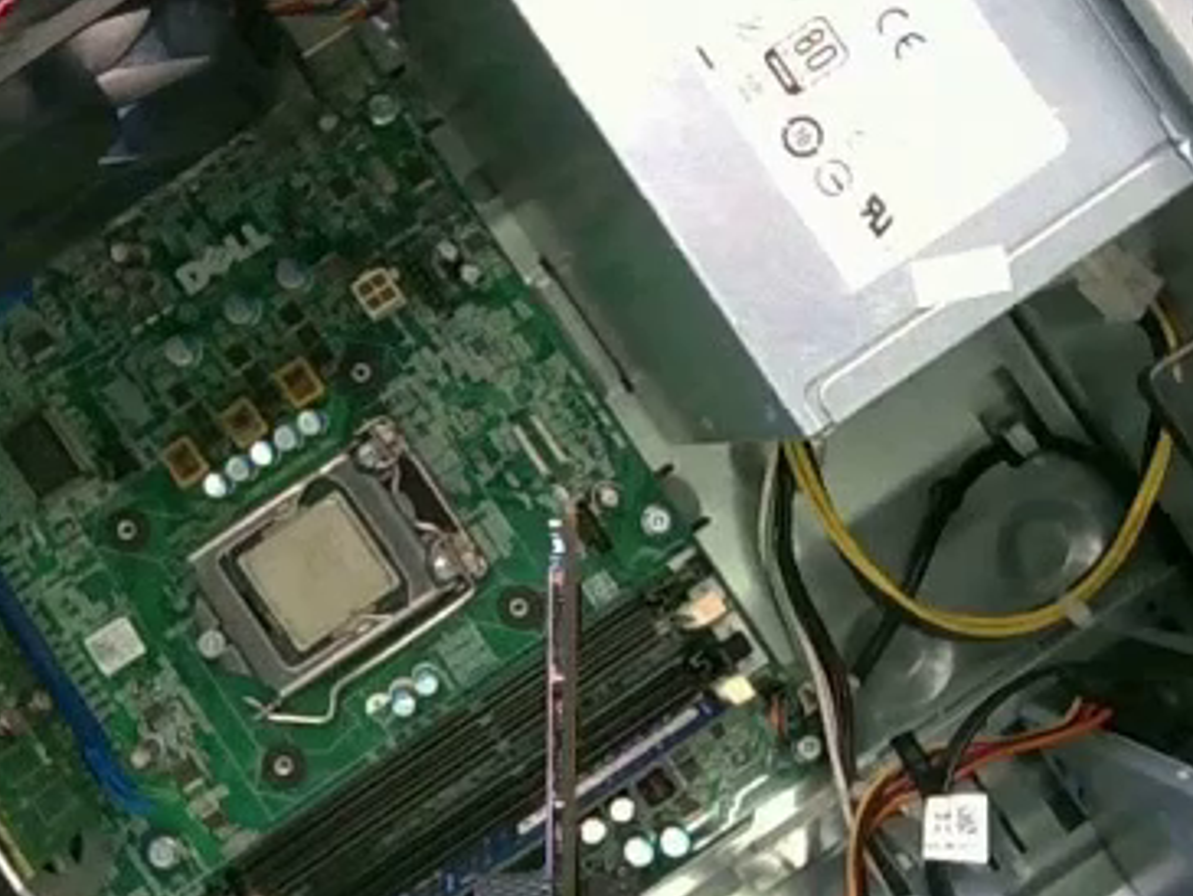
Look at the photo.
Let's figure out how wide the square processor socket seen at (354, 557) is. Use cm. Around 6.8 cm across.
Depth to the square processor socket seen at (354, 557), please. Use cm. Looks like 33.8 cm.
